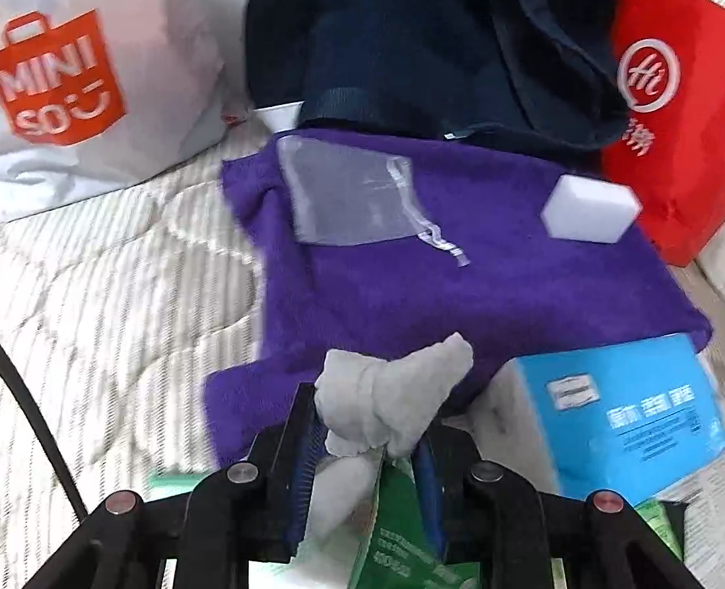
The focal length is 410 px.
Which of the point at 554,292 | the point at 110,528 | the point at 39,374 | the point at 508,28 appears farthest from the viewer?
the point at 508,28

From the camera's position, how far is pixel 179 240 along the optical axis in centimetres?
26.0

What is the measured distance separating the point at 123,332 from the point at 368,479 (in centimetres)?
17.6

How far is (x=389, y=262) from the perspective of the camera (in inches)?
10.62

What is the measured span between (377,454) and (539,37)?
0.387 metres

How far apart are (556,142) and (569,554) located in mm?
335

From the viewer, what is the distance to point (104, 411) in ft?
0.585

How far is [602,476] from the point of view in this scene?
0.458 feet

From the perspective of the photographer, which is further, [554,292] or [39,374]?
[554,292]

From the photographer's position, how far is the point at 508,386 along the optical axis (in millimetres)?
177

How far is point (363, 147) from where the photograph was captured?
1.004ft

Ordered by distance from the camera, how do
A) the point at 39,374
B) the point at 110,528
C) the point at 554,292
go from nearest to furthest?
the point at 110,528
the point at 39,374
the point at 554,292

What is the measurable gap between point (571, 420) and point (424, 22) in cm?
34.7

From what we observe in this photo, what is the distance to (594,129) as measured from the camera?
0.309 meters

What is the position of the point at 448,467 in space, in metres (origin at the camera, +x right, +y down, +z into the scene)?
(0.019, 0.039, 0.084)

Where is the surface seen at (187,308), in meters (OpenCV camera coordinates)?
(-0.105, 0.009, 0.228)

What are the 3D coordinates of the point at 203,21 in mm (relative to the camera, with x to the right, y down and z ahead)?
(-129, -221, 256)

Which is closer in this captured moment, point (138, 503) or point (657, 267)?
point (138, 503)

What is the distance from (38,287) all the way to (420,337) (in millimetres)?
257

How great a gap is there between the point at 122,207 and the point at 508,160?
12.97 inches

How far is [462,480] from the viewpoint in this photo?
79 mm

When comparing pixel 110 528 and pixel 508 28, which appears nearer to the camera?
pixel 110 528

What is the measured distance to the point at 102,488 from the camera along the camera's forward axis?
0.503 ft
